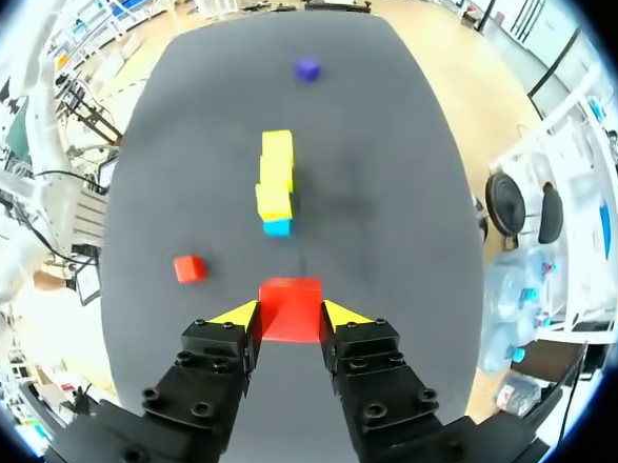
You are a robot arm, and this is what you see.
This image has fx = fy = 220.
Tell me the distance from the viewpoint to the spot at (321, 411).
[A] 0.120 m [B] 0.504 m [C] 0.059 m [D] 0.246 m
[D]
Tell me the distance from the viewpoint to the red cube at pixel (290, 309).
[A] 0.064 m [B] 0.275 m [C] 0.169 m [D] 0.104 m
[D]
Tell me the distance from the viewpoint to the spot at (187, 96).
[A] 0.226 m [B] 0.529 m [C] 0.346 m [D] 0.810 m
[C]
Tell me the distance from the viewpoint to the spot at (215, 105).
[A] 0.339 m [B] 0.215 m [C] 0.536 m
[A]
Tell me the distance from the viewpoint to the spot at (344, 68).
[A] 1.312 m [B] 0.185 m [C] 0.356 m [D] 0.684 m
[C]
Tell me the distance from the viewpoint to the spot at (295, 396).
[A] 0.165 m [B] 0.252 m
[B]
